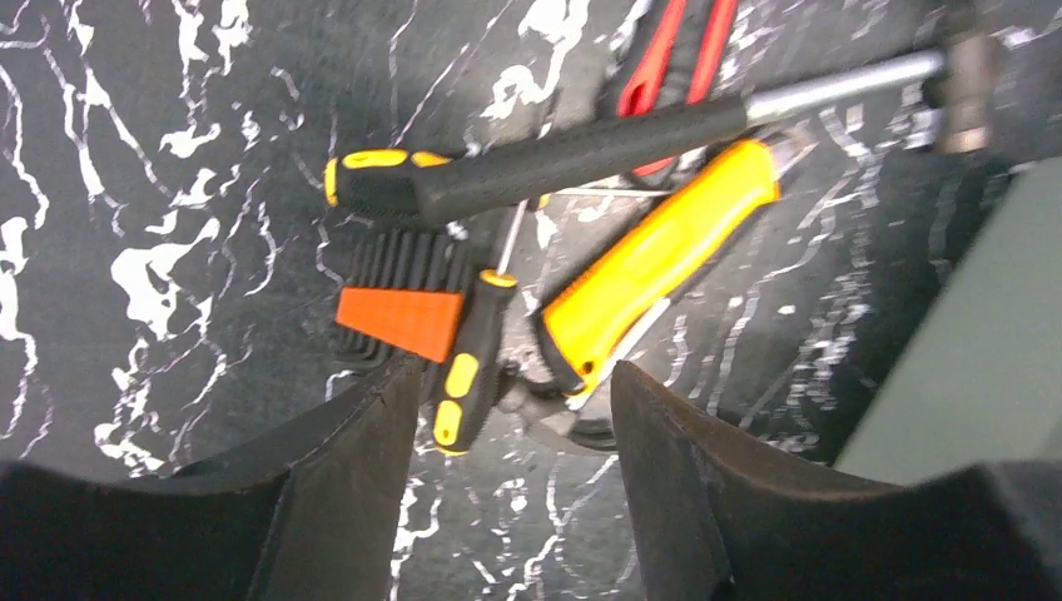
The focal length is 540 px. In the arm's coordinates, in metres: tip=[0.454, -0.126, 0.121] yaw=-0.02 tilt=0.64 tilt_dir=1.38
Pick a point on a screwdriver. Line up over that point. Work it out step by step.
Screwdriver: at (466, 395)
Where the gripper would land: (492, 305)
Error right in the picture ≈ -0.011 m
Error up in the picture ≈ -0.038 m
Picture right, in the arm's axes = (cos(yaw), sin(yaw)) = (cos(-0.02), sin(-0.02)) = (1.000, -0.020)
Picture up, in the arm's axes = (-sin(yaw), cos(yaw)) = (0.020, 1.000)
Move = error right × picture right + error up × picture up = -0.011 × (1.000, -0.020) + (-0.038) × (0.020, 1.000) = (-0.012, -0.038) m
Target = tip + move = (0.454, -0.126) + (-0.012, -0.038) = (0.442, -0.164) m
Length of the move = √((-0.012)² + (-0.038)²) = 0.040 m
Lined up before the move (within 0.02 m)? 0.040 ≥ 0.02, so no
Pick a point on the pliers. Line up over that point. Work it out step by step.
Pliers: at (669, 63)
Where the gripper would land: (492, 305)
Error right in the picture ≈ 0.068 m
Error up in the picture ≈ 0.093 m
Picture right, in the arm's axes = (cos(yaw), sin(yaw)) = (cos(-0.02), sin(-0.02)) = (1.000, -0.020)
Picture up, in the arm's axes = (-sin(yaw), cos(yaw)) = (0.020, 1.000)
Move = error right × picture right + error up × picture up = 0.068 × (1.000, -0.020) + 0.093 × (0.020, 1.000) = (0.070, 0.092) m
Target = tip + move = (0.454, -0.126) + (0.070, 0.092) = (0.524, -0.034) m
Length of the move = √(0.070² + 0.092²) = 0.116 m
Lined up before the move (within 0.02 m)? 0.116 ≥ 0.02, so no
